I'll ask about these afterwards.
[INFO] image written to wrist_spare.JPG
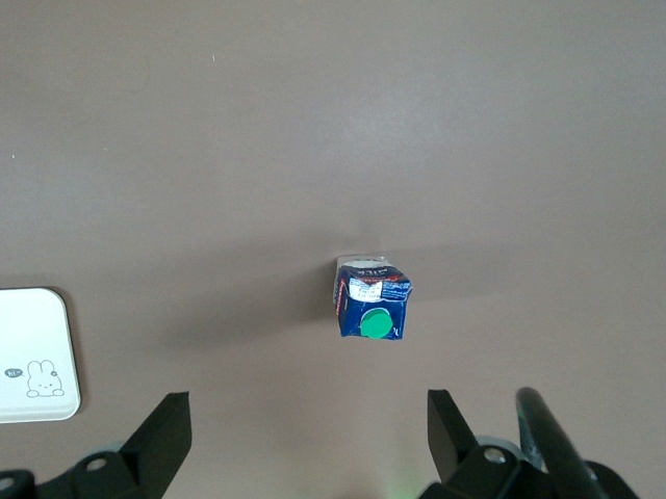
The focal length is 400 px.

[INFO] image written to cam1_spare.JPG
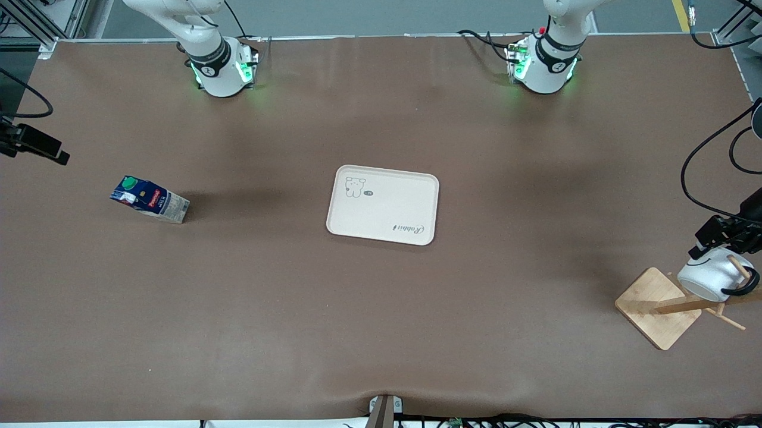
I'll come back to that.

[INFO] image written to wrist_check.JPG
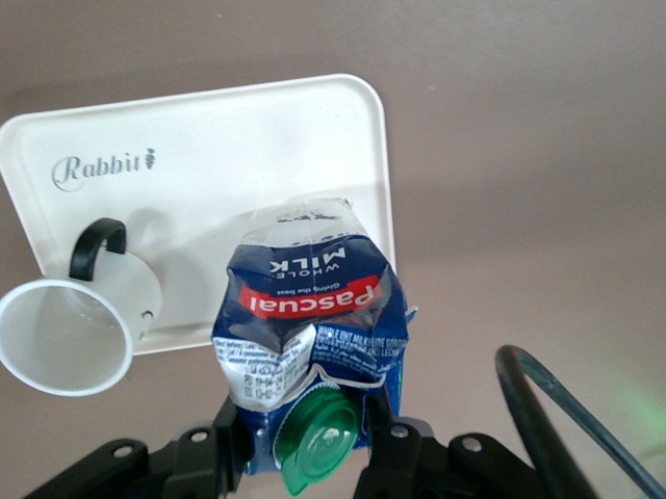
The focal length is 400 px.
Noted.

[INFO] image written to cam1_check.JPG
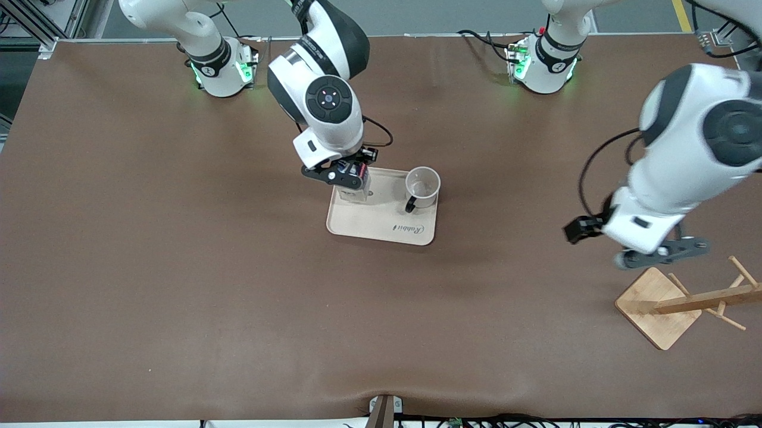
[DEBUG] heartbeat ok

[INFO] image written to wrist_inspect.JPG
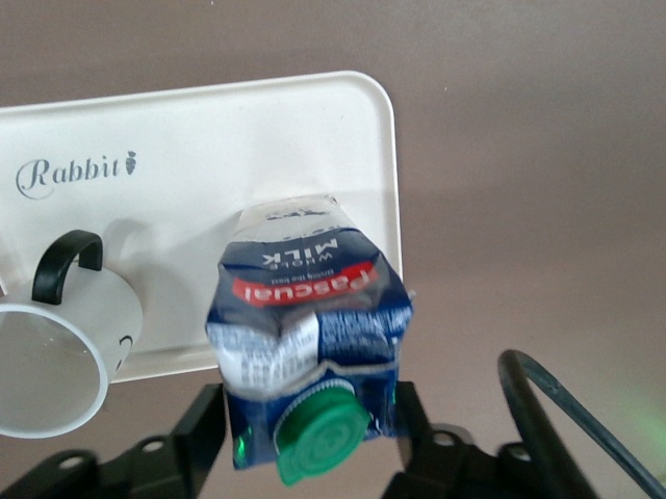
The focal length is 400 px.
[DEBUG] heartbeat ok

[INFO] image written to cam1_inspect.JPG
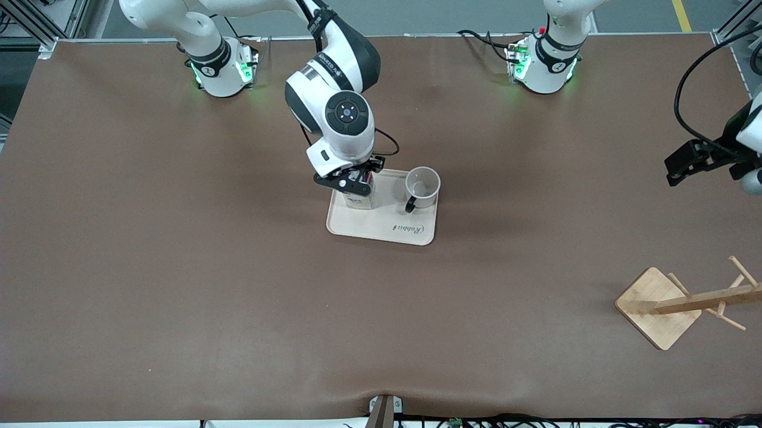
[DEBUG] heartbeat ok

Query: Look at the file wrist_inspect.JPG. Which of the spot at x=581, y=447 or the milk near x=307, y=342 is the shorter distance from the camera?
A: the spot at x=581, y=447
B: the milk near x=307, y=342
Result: B: the milk near x=307, y=342
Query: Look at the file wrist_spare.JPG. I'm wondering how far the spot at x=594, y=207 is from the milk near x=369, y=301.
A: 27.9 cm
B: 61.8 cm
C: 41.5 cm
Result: C: 41.5 cm
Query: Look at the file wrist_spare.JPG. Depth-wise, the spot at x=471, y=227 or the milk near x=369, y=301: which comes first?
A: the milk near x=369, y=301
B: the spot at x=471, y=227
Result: A: the milk near x=369, y=301
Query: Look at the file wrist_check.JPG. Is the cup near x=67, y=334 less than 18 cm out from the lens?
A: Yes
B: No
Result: B: No
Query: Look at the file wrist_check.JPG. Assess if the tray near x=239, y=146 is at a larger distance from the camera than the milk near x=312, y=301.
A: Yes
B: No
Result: A: Yes
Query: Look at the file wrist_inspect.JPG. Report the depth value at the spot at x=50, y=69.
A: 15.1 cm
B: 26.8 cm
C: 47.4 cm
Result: B: 26.8 cm
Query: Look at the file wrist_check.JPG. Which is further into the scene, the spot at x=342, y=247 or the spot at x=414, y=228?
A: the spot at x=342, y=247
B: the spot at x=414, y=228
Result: B: the spot at x=414, y=228
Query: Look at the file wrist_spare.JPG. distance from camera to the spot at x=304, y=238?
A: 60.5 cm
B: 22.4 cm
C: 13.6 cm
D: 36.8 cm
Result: A: 60.5 cm
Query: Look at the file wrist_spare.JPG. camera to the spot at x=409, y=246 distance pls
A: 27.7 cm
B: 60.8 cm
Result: B: 60.8 cm
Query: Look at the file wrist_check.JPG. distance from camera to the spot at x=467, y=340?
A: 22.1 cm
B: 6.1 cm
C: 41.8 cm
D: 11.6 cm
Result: C: 41.8 cm
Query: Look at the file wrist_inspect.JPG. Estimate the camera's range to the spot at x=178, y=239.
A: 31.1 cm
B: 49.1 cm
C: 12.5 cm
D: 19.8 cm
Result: A: 31.1 cm
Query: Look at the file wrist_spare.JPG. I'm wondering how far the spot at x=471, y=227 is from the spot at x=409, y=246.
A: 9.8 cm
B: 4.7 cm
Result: A: 9.8 cm
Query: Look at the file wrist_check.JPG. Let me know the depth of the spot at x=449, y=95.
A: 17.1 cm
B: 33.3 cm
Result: B: 33.3 cm
